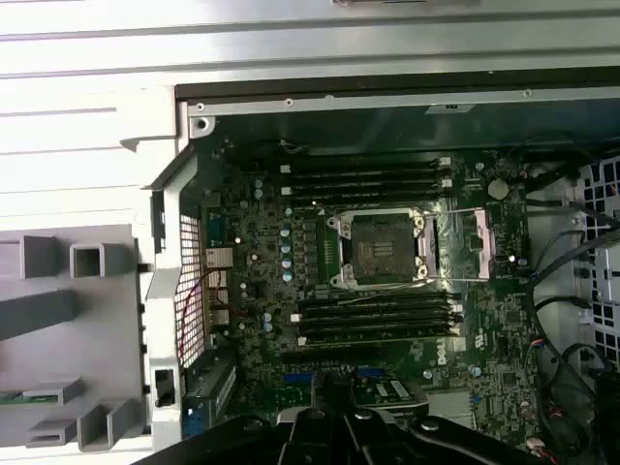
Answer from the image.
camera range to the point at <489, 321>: 36.4 cm.
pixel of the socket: <379, 246>
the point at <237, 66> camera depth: 38.6 cm.
